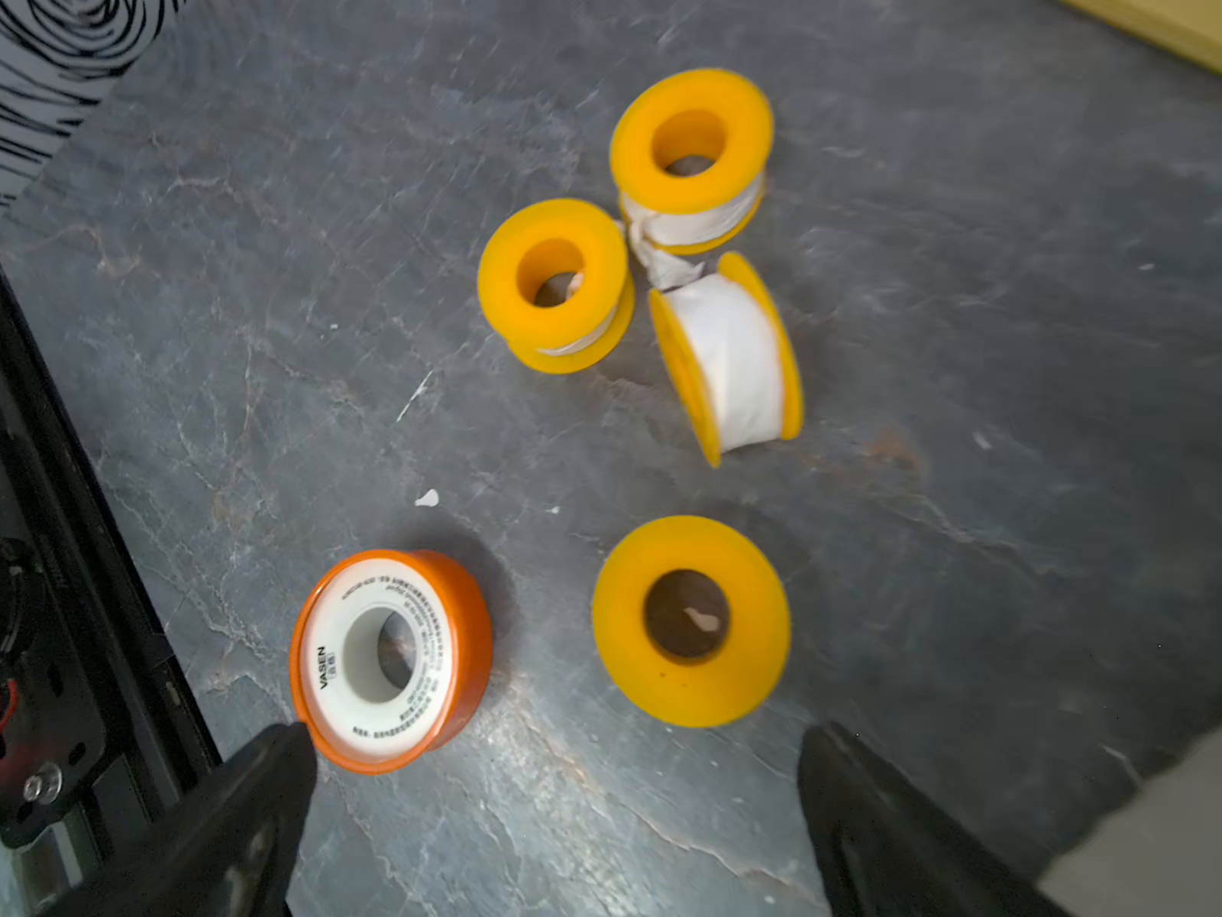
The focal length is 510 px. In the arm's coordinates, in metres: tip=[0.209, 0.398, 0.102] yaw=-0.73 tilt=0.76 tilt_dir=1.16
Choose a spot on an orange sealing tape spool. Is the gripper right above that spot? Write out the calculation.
Orange sealing tape spool: pixel (378, 724)
Where the gripper would land: (618, 691)
Error right in the picture ≈ -0.084 m
Error up in the picture ≈ -0.015 m
Picture right, in the arm's axes = (cos(yaw), sin(yaw)) = (cos(-0.73), sin(-0.73)) = (0.745, -0.667)
Picture up, in the arm's axes = (-sin(yaw), cos(yaw)) = (0.667, 0.745)
Move = error right × picture right + error up × picture up = -0.084 × (0.745, -0.667) + (-0.015) × (0.667, 0.745) = (-0.073, 0.045) m
Target = tip + move = (0.209, 0.398) + (-0.073, 0.045) = (0.136, 0.443) m
Distance to move = √((-0.073)² + 0.045²) = 0.086 m
Lined up (within 0.02 m)? 0.086 ≥ 0.02, so no
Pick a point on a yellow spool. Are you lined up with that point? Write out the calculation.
Yellow spool: pixel (714, 689)
Where the gripper would land: (618, 691)
Error right in the picture ≈ 0.028 m
Error up in the picture ≈ 0.001 m
Picture right, in the arm's axes = (cos(yaw), sin(yaw)) = (cos(-0.73), sin(-0.73)) = (0.745, -0.667)
Picture up, in the arm's axes = (-sin(yaw), cos(yaw)) = (0.667, 0.745)
Move = error right × picture right + error up × picture up = 0.028 × (0.745, -0.667) + 0.001 × (0.667, 0.745) = (0.022, -0.018) m
Target = tip + move = (0.209, 0.398) + (0.022, -0.018) = (0.231, 0.380) m
Distance to move = √(0.022² + (-0.018)²) = 0.028 m
Lined up (within 0.02 m)? 0.028 ≥ 0.02, so no
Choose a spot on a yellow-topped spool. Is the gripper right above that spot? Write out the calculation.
Yellow-topped spool: pixel (703, 112)
Where the gripper would land: (618, 691)
Error right in the picture ≈ 0.037 m
Error up in the picture ≈ 0.190 m
Picture right, in the arm's axes = (cos(yaw), sin(yaw)) = (cos(-0.73), sin(-0.73)) = (0.745, -0.667)
Picture up, in the arm's axes = (-sin(yaw), cos(yaw)) = (0.667, 0.745)
Move = error right × picture right + error up × picture up = 0.037 × (0.745, -0.667) + 0.190 × (0.667, 0.745) = (0.154, 0.117) m
Target = tip + move = (0.209, 0.398) + (0.154, 0.117) = (0.363, 0.515) m
Distance to move = √(0.154² + 0.117²) = 0.193 m
Lined up (within 0.02 m)? 0.193 ≥ 0.02, so no
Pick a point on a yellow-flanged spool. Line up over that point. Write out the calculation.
Yellow-flanged spool: pixel (709, 380)
Where the gripper would land: (618, 691)
Error right in the picture ≈ 0.031 m
Error up in the picture ≈ 0.080 m
Picture right, in the arm's axes = (cos(yaw), sin(yaw)) = (cos(-0.73), sin(-0.73)) = (0.745, -0.667)
Picture up, in the arm's axes = (-sin(yaw), cos(yaw)) = (0.667, 0.745)
Move = error right × picture right + error up × picture up = 0.031 × (0.745, -0.667) + 0.080 × (0.667, 0.745) = (0.076, 0.039) m
Target = tip + move = (0.209, 0.398) + (0.076, 0.039) = (0.285, 0.437) m
Distance to move = √(0.076² + 0.039²) = 0.085 m
Lined up before the move (within 0.02 m)? 0.085 ≥ 0.02, so no
